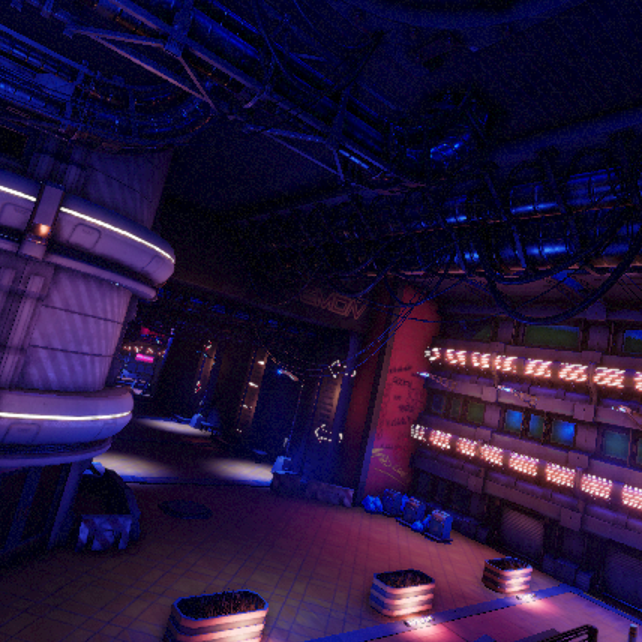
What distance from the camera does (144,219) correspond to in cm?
1442

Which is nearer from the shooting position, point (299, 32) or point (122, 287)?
point (299, 32)

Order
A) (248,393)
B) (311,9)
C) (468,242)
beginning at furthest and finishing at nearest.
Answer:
1. (248,393)
2. (468,242)
3. (311,9)

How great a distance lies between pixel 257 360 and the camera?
36.7 metres

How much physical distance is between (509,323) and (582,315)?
420 centimetres

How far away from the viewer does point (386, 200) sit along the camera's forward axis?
1419cm

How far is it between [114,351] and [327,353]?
53.1 feet

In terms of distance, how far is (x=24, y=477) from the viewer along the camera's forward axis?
520 inches

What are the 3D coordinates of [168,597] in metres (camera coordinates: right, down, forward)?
(-3.96, 7.23, 13.39)

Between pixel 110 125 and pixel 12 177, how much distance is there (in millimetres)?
2830

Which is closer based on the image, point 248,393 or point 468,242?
point 468,242

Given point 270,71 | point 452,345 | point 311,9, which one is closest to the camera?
point 270,71

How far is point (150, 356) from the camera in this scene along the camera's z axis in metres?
71.4

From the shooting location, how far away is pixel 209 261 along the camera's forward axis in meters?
22.8

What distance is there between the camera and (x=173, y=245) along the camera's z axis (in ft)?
71.4

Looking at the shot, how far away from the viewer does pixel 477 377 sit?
88.2ft

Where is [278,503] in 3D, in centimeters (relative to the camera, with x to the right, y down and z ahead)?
(-200, 875, 2404)

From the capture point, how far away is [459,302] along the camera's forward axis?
28.4m

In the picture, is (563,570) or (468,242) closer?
(468,242)

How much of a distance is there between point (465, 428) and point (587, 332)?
8183 millimetres

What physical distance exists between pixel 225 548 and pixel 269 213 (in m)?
12.4

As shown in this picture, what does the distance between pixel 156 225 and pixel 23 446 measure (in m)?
7.64

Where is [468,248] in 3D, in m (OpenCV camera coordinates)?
(4.35, -2.16, 13.72)
